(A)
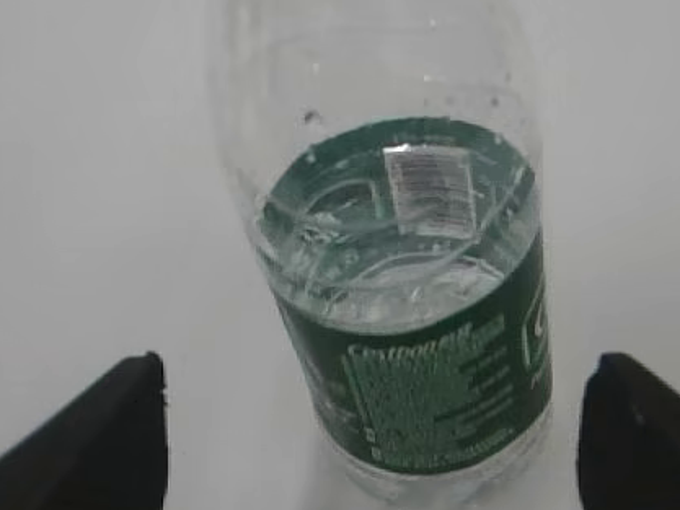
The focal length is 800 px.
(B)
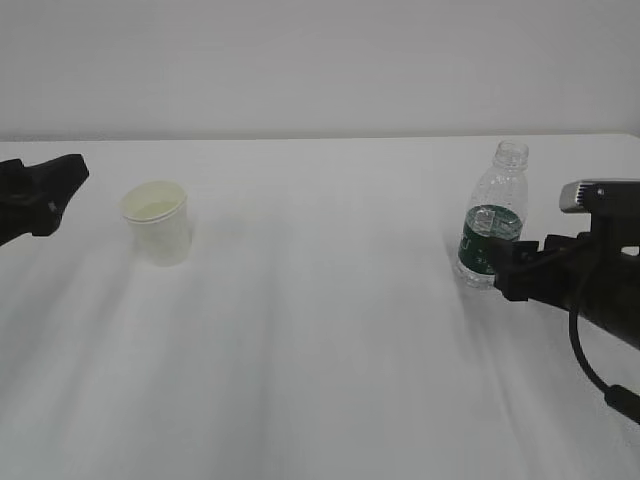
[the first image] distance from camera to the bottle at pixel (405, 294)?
Approx. 14.5 cm
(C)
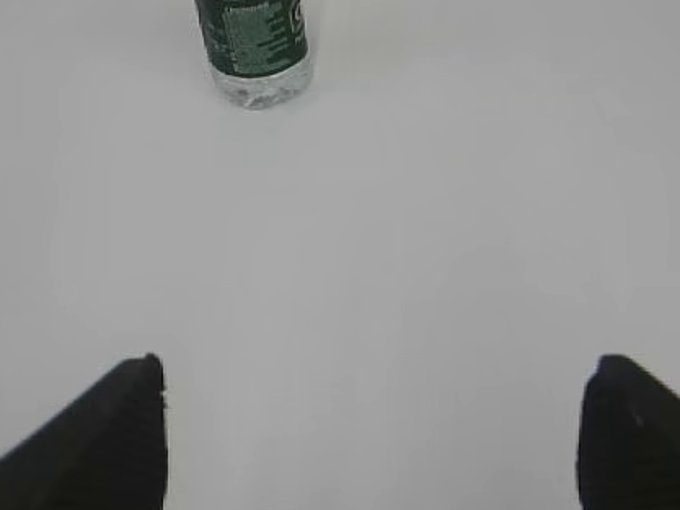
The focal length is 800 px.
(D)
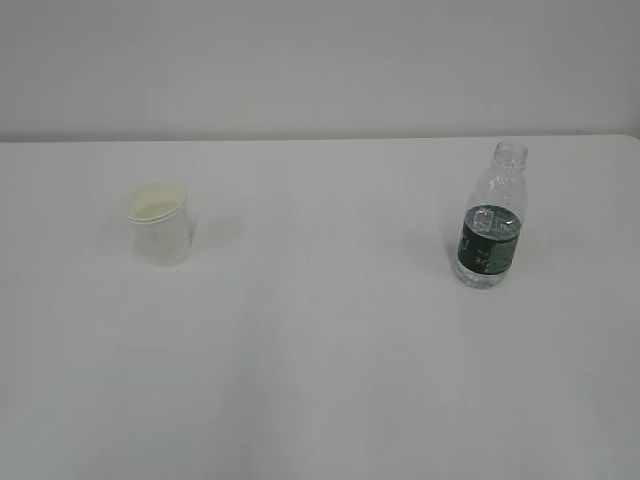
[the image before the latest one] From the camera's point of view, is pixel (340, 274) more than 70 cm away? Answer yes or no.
No
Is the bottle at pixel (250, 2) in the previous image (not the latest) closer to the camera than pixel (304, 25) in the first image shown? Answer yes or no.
No
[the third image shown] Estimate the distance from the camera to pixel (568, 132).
Approx. 45.5 cm
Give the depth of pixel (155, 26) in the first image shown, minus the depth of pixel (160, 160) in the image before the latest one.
-7.6 cm
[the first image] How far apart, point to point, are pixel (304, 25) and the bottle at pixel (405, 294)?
Approx. 24.7 cm
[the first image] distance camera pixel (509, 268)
Approx. 15.0 cm
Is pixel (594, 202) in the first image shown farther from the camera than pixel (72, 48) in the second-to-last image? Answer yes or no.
No
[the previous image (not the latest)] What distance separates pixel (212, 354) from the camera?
Approx. 38.4 cm
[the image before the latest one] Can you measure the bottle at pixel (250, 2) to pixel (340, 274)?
Approx. 15.2 cm
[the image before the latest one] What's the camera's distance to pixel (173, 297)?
Approx. 40.4 cm
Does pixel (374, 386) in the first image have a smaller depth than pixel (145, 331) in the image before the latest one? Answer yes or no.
Yes
